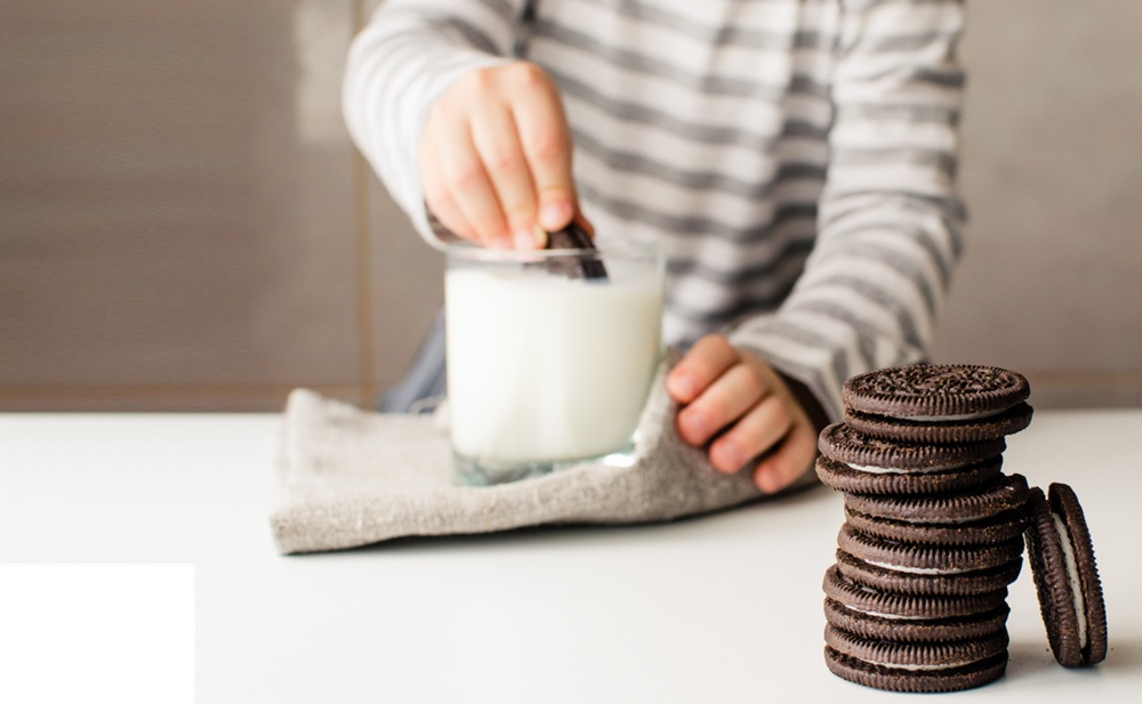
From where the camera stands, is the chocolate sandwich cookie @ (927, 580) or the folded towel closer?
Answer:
The chocolate sandwich cookie.
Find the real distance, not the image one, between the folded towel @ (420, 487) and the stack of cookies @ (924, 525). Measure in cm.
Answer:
Around 22.3cm.
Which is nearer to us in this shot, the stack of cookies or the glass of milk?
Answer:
The stack of cookies.
